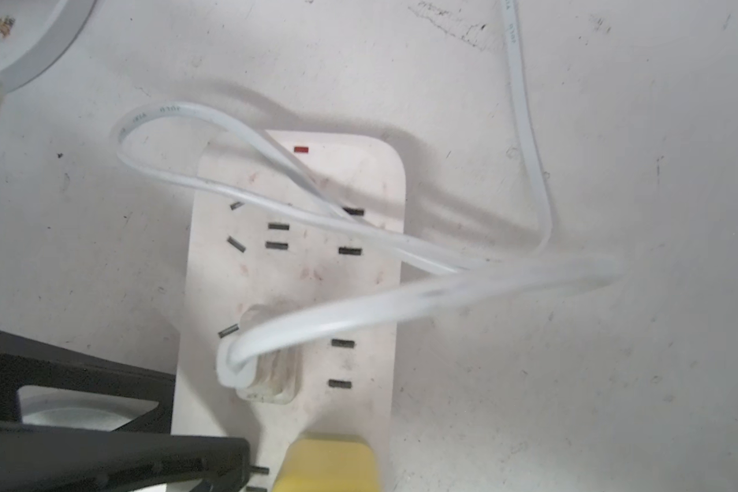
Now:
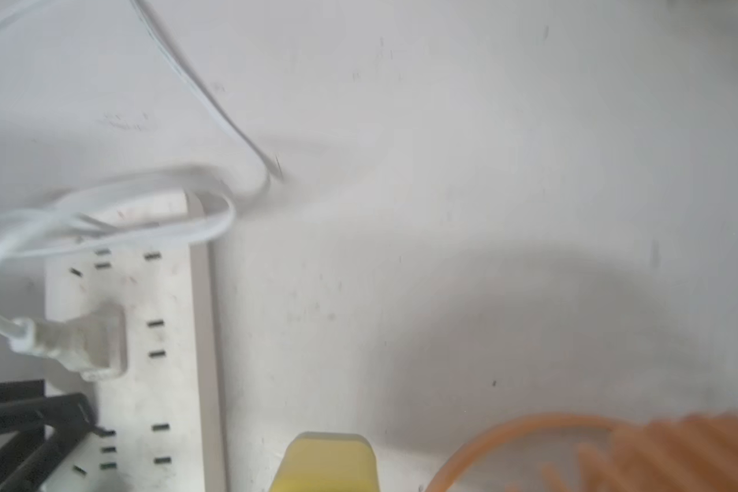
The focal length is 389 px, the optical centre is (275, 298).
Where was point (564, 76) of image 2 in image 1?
out of view
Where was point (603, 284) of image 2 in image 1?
out of view
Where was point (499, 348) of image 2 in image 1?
out of view
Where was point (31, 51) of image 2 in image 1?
out of view
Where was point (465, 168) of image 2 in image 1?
out of view
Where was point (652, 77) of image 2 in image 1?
out of view
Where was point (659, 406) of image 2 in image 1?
out of view
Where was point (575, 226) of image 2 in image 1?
out of view
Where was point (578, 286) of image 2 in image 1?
out of view
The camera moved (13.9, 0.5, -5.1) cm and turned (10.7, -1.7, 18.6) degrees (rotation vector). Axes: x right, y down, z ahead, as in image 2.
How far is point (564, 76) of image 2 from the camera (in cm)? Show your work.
In image 1: out of view, so can't triangulate
Estimated depth ~ 19.1 cm
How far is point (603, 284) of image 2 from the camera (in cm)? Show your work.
In image 1: out of view, so can't triangulate
Estimated depth ~ 17.3 cm
